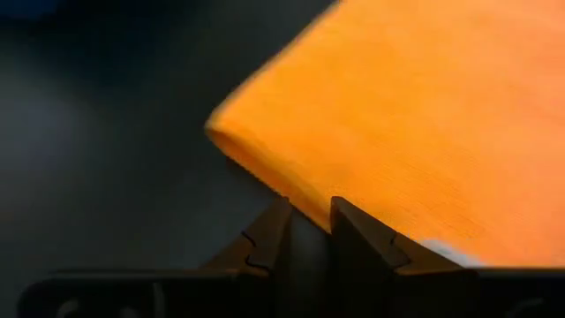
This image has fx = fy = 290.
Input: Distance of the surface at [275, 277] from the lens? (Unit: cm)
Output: About 6.6 centimeters.
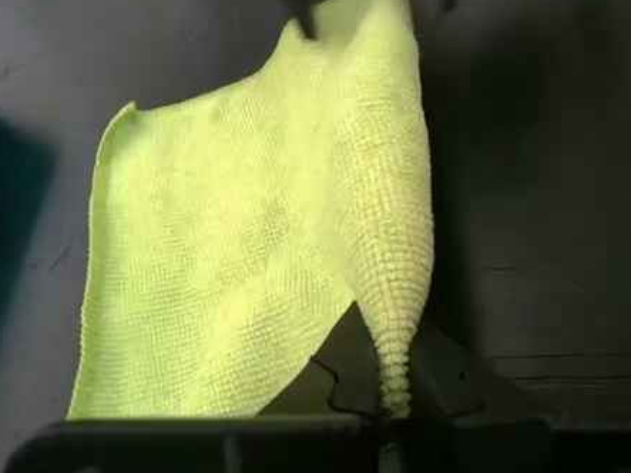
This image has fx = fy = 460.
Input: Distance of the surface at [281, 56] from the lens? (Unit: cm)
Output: About 18.7 centimeters.
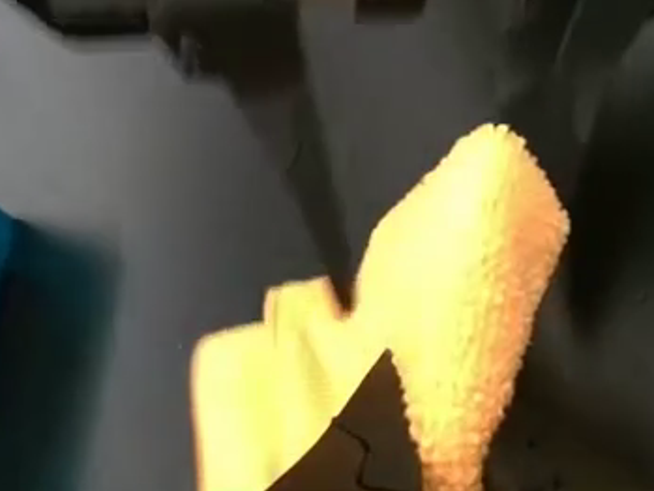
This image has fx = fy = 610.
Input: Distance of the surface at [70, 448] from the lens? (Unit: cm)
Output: About 28.5 centimeters.
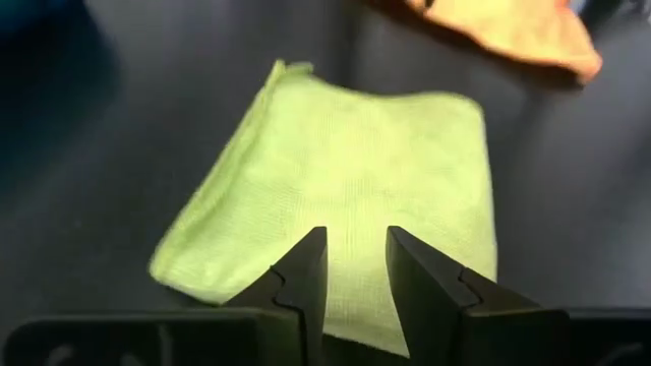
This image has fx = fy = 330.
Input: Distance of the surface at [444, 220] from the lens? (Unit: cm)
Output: About 18.4 centimeters.
